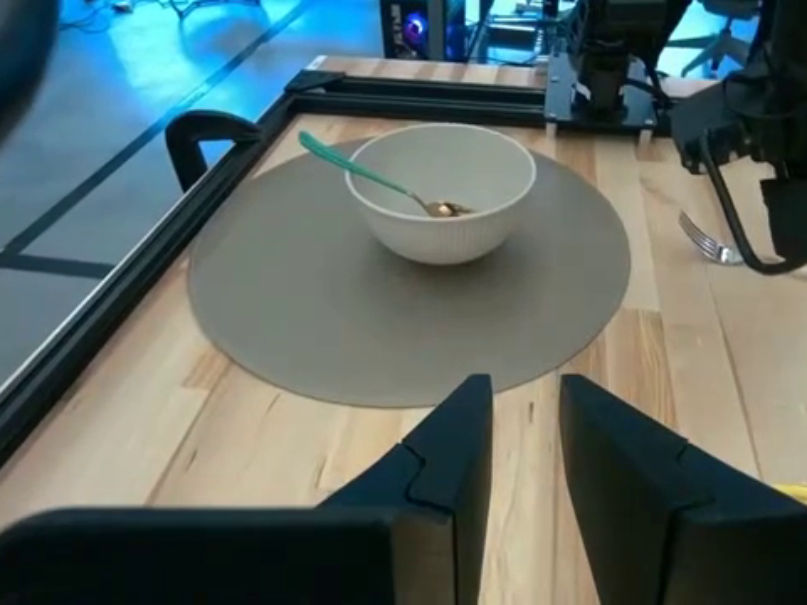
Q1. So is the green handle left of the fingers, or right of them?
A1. left

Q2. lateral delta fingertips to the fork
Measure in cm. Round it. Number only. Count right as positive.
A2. +20

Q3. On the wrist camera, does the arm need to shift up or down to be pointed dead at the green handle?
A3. up

